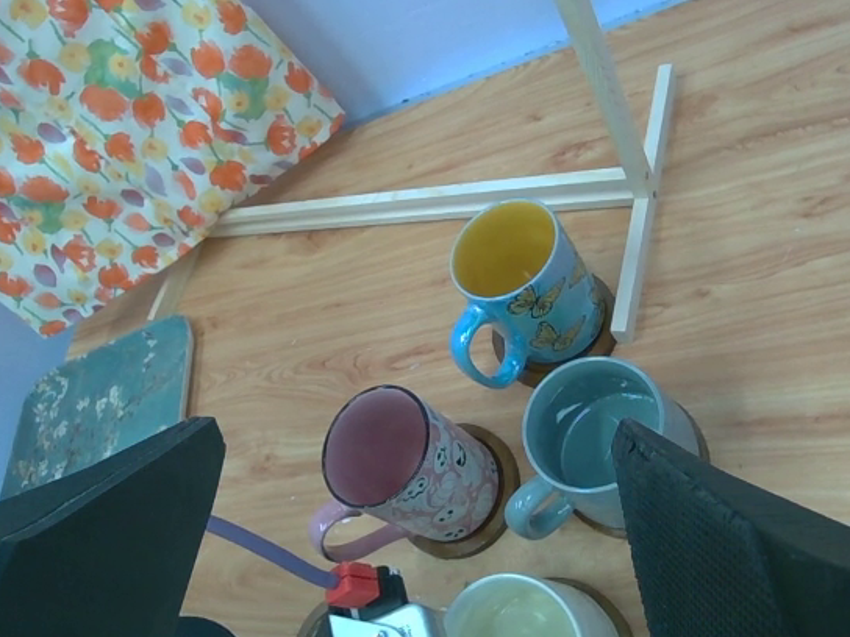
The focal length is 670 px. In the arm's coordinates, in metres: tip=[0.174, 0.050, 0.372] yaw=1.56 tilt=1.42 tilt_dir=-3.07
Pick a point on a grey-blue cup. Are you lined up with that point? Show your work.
Grey-blue cup: pixel (596, 392)
Where the gripper would land if lowered straight down: (699, 628)
Error right in the picture ≈ -0.035 m
Error up in the picture ≈ 0.155 m
Picture right, in the arm's axes = (cos(yaw), sin(yaw)) = (cos(1.56), sin(1.56)) = (0.011, 1.000)
Picture up, in the arm's axes = (-sin(yaw), cos(yaw)) = (-1.000, 0.011)
Move = error right × picture right + error up × picture up = -0.035 × (0.011, 1.000) + 0.155 × (-1.000, 0.011) = (-0.155, -0.033) m
Target = tip + move = (0.174, 0.050) + (-0.155, -0.033) = (0.019, 0.017) m
Distance to move = √((-0.155)² + (-0.033)²) = 0.158 m
Lined up (within 0.02 m)? 0.158 ≥ 0.02, so no
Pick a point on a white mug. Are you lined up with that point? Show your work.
White mug: pixel (532, 634)
Where the gripper would land if lowered straight down: (699, 628)
Error right in the picture ≈ -0.098 m
Error up in the picture ≈ -0.002 m
Picture right, in the arm's axes = (cos(yaw), sin(yaw)) = (cos(1.56), sin(1.56)) = (0.011, 1.000)
Picture up, in the arm's axes = (-sin(yaw), cos(yaw)) = (-1.000, 0.011)
Move = error right × picture right + error up × picture up = -0.098 × (0.011, 1.000) + (-0.002) × (-1.000, 0.011) = (0.001, -0.098) m
Target = tip + move = (0.174, 0.050) + (0.001, -0.098) = (0.175, -0.048) m
Distance to move = √(0.001² + (-0.098)²) = 0.098 m
Lined up (within 0.02 m)? 0.098 ≥ 0.02, so no
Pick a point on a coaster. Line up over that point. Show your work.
Coaster: pixel (449, 550)
Where the gripper would land if lowered straight down: (699, 628)
Error right in the picture ≈ -0.175 m
Error up in the picture ≈ 0.067 m
Picture right, in the arm's axes = (cos(yaw), sin(yaw)) = (cos(1.56), sin(1.56)) = (0.011, 1.000)
Picture up, in the arm's axes = (-sin(yaw), cos(yaw)) = (-1.000, 0.011)
Move = error right × picture right + error up × picture up = -0.175 × (0.011, 1.000) + 0.067 × (-1.000, 0.011) = (-0.069, -0.174) m
Target = tip + move = (0.174, 0.050) + (-0.069, -0.174) = (0.105, -0.124) m
Distance to move = √((-0.069)² + (-0.174)²) = 0.187 m
Lined up already (within 0.02 m)? 0.187 ≥ 0.02, so no
